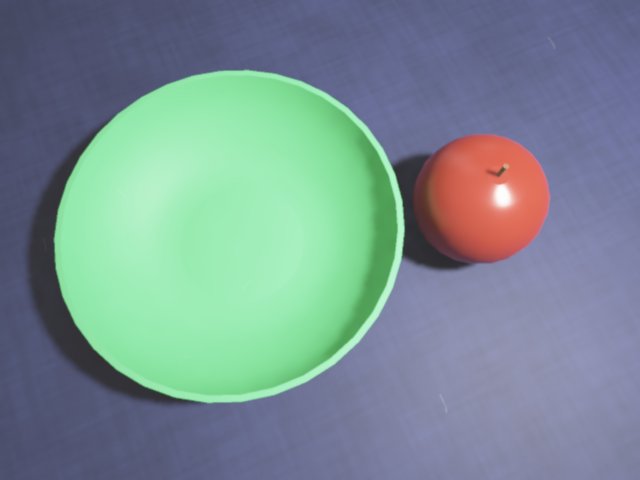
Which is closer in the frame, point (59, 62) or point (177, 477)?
point (177, 477)

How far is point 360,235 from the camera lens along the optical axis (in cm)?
28.0

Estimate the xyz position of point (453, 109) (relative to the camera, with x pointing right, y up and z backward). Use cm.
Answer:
(8.8, 8.6, -32.3)

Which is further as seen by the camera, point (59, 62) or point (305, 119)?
point (59, 62)

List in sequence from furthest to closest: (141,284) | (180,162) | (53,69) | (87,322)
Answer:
(53,69) > (180,162) > (141,284) > (87,322)

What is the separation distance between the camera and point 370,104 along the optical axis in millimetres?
325

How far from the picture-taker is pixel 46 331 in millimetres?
283

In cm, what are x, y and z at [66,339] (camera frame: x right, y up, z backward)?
(-14.5, -5.7, -28.2)

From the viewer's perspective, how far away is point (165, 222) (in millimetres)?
297

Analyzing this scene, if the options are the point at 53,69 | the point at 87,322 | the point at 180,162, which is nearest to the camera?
the point at 87,322

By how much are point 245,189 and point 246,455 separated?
0.498ft

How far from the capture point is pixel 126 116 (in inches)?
10.78

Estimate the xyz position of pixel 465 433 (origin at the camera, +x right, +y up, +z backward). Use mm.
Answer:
(79, -105, -266)

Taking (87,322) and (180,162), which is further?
(180,162)

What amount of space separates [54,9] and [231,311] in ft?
0.83

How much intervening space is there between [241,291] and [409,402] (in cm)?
11.3

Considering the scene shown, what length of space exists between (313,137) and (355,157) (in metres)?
0.03

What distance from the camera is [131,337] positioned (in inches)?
10.08

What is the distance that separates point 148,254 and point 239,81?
0.11 metres

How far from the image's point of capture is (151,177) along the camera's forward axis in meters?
0.29

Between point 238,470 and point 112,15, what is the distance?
31.0 centimetres

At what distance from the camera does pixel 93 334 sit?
0.24m

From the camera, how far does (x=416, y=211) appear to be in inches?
10.56
